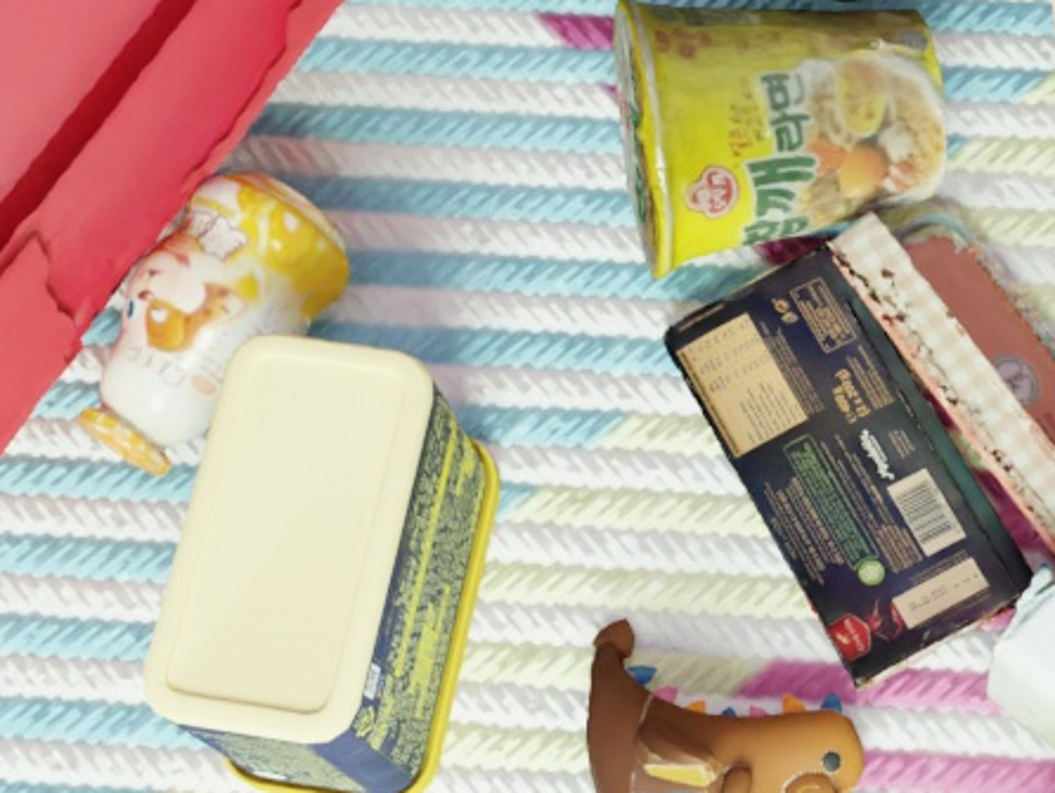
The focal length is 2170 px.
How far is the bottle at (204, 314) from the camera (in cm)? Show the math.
Opposite edges: (311, 200), (92, 438)
True size ≈ 11.5 cm
Size in the image = √((311 − 92)² + (438 − 200)²) = 323 px
Depth = focal length × true size ÷ size in the image = 2170 × 11.5 ÷ 323 = 77.3 cm
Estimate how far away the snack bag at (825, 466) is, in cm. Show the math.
Opposite edges: (754, 280), (954, 634)
True size ≈ 14.4 cm
Size in the image = √((954 − 754)² + (634 − 280)²) = 407 px
Depth = focal length × true size ÷ size in the image = 2170 × 14.4 ÷ 407 = 76.8 cm
